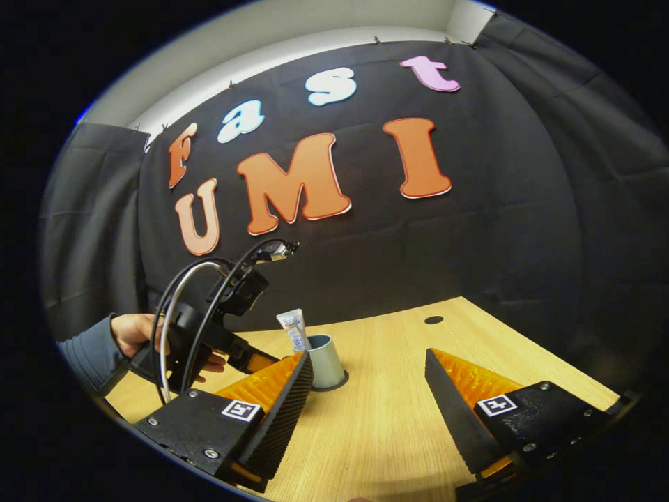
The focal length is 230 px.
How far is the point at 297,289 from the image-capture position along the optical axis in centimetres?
71.5

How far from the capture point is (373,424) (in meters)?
0.207

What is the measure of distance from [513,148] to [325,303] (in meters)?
0.849

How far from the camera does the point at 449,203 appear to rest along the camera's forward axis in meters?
0.565

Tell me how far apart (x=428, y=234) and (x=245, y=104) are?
3.214ft

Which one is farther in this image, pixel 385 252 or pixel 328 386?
pixel 385 252

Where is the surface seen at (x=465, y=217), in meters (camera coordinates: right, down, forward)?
(0.376, -0.115, 0.557)

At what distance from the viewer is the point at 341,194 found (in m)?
0.640

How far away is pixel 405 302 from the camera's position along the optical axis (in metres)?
0.647

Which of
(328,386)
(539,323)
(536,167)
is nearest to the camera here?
(328,386)

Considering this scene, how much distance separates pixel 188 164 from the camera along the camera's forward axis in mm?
801

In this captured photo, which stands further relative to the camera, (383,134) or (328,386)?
(383,134)

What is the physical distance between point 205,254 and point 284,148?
544 millimetres

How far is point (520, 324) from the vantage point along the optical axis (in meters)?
0.516

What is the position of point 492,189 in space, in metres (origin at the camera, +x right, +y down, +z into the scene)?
(0.459, -0.213, 0.515)

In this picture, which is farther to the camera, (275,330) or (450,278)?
(275,330)

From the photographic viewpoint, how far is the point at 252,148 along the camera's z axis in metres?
0.710

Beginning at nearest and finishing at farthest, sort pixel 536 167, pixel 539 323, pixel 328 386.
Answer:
1. pixel 328 386
2. pixel 536 167
3. pixel 539 323

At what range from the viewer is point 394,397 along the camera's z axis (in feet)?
0.855

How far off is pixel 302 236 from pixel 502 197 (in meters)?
0.637

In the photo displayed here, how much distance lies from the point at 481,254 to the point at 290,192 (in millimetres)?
631

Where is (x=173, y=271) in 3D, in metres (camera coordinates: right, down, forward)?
(-0.784, 0.101, 0.857)

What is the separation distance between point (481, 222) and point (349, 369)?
566 mm
